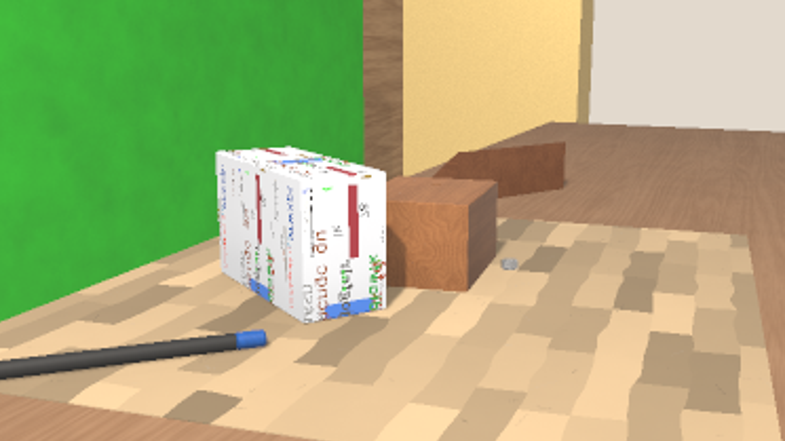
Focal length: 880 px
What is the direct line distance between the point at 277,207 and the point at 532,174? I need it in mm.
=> 402
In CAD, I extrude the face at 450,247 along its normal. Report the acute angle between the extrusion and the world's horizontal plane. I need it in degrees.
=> 0
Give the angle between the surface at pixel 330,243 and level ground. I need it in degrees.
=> 90
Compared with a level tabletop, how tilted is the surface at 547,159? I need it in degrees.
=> 90
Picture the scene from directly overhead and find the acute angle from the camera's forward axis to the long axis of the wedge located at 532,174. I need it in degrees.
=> 53
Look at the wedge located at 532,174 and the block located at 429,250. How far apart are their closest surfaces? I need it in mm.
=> 172
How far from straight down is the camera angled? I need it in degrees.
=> 78
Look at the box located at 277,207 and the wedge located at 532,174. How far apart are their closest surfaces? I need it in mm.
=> 230
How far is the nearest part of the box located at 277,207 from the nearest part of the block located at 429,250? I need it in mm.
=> 9
